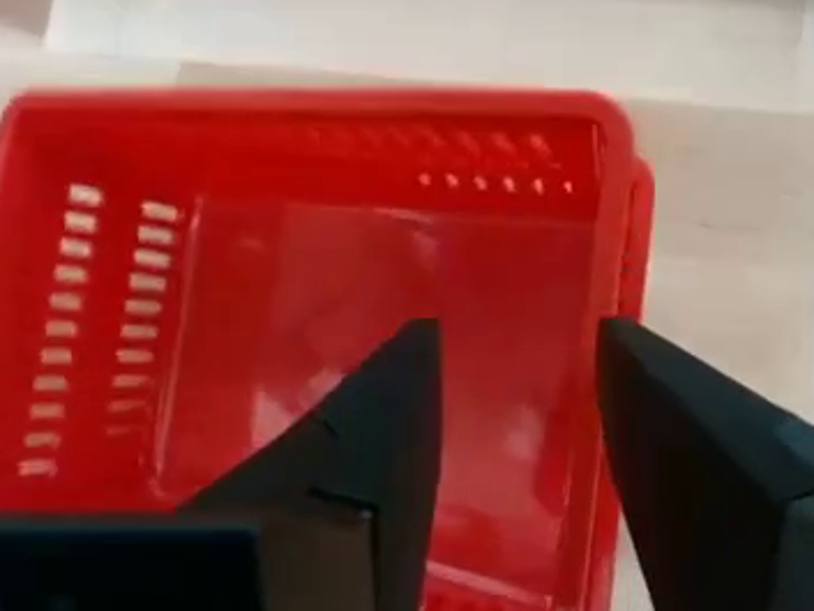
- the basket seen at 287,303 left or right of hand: Left.
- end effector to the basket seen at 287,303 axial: 11.3 centimetres.
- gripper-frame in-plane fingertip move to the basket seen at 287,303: Left: 6.5 centimetres / down: 4.6 centimetres.
